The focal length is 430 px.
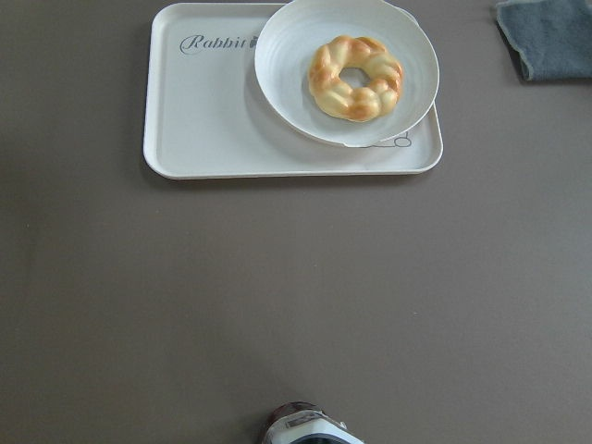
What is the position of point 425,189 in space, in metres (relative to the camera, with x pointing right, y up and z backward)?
(0.133, 0.037, -0.446)

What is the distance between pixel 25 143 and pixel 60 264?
0.135m

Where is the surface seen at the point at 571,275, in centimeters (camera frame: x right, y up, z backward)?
(27.3, -5.0, -42.6)

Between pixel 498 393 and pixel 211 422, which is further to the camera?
pixel 498 393

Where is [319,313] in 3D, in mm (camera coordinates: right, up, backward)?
(21, -81, -394)

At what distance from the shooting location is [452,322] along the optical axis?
400 millimetres

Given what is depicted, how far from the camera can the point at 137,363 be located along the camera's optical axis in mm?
367

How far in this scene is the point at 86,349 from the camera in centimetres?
36.8

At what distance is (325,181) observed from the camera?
440 millimetres

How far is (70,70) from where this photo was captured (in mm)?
461

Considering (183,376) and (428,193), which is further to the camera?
(428,193)

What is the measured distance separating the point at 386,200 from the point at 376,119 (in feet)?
0.296

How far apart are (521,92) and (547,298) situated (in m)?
0.241

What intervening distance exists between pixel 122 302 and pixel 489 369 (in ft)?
1.099

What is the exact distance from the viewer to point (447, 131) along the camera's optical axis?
18.57 inches

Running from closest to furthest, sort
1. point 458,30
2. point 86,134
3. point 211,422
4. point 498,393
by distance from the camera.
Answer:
point 211,422, point 498,393, point 86,134, point 458,30

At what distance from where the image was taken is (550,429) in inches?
14.75

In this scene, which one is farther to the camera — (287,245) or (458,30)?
(458,30)

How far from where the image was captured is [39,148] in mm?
428

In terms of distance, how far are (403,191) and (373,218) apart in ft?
0.152

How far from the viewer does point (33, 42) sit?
470mm

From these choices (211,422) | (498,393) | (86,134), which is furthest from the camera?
(86,134)
